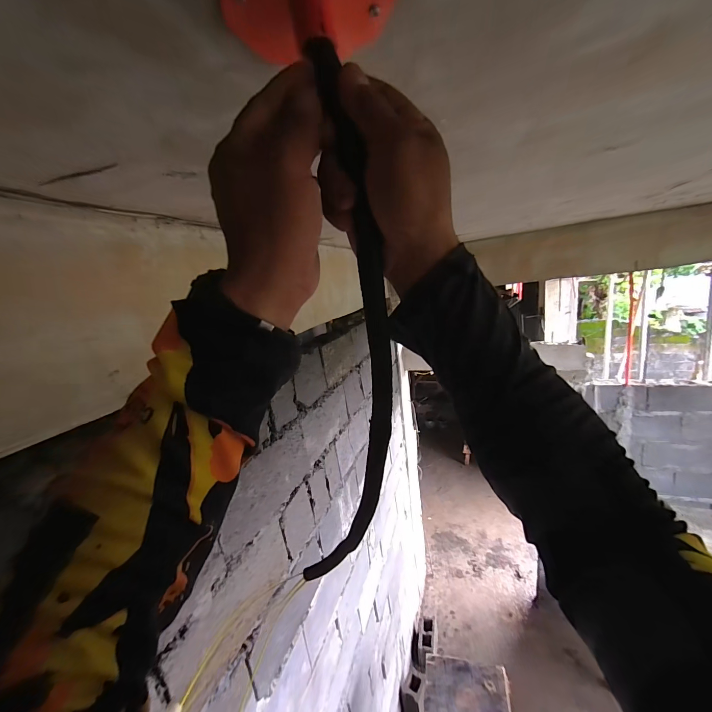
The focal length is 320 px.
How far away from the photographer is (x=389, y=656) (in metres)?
1.76

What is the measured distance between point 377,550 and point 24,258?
1.79 meters

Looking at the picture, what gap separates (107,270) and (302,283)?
1.917 feet

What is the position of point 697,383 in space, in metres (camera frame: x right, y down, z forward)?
(1.909, 0.155, 1.763)

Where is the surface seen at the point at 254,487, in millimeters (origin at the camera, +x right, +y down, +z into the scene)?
(-261, 337, 810)

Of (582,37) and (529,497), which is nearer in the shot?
(529,497)

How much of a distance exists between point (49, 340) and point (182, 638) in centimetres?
60.0

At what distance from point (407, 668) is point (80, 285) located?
106.27 inches

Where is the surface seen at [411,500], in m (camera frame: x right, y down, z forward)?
(0.422, 1.103, 2.407)

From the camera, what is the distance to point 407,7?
8.05 inches

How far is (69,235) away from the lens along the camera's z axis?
49.6cm

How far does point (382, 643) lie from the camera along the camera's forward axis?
1647 mm

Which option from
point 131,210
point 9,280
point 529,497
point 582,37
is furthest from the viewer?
point 131,210

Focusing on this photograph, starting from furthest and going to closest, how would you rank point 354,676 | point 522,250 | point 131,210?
1. point 522,250
2. point 354,676
3. point 131,210

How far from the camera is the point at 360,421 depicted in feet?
5.15

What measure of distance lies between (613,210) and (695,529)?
57.93 inches

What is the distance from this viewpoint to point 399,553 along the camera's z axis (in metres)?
2.08

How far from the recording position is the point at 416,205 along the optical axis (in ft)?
0.60

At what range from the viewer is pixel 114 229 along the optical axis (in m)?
0.55

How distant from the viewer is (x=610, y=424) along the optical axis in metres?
2.01

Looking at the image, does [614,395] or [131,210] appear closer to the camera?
[131,210]

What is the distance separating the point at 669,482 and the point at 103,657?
2693mm
